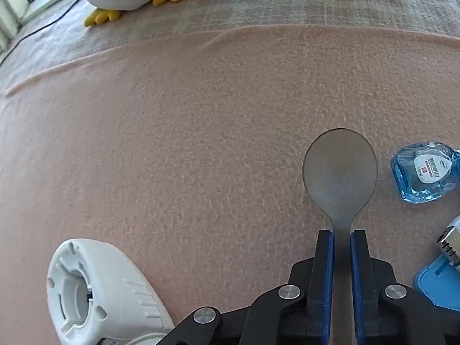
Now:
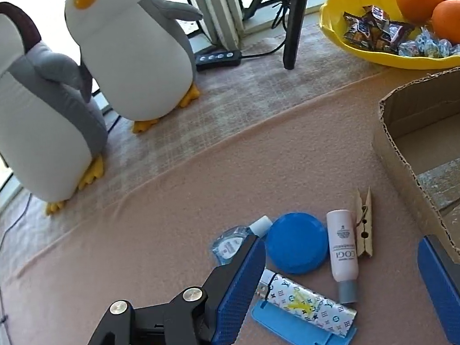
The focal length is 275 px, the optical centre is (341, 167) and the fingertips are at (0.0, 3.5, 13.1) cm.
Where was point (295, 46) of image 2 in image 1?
out of view
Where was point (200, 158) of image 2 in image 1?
[383, 35]
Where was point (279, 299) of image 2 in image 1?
out of view
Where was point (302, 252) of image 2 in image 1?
out of view
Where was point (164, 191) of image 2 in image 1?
[312, 46]
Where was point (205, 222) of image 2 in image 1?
[377, 115]
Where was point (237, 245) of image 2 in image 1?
[444, 169]
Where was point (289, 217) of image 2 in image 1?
out of view
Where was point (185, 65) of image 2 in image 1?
out of view
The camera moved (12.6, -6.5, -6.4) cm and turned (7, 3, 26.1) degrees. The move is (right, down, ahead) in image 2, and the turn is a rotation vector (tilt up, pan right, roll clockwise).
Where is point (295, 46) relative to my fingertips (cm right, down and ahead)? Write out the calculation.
Same point in image 1: out of view, so can't triangulate
Depth by eye: about 29.9 cm
Right of the camera: about -5.4 cm
Down from the camera: about -14.2 cm
From the fingertips = (right, down, depth) - fingertips = (-5.4, -14.2, 29.9) - (0.0, 3.5, 13.1) = (-5.4, -17.7, 16.8) cm
Between the fingers? no
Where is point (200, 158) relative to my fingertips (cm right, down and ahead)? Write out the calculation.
Same point in image 1: (383, 35)
Lens distortion: too large to triangulate
Depth by eye: about 25.5 cm
Right of the camera: about -14.4 cm
Down from the camera: about -0.8 cm
From the fingertips = (right, down, depth) - fingertips = (-14.4, -0.8, 25.5) - (0.0, 3.5, 13.1) = (-14.4, -4.3, 12.4) cm
Between the fingers? no
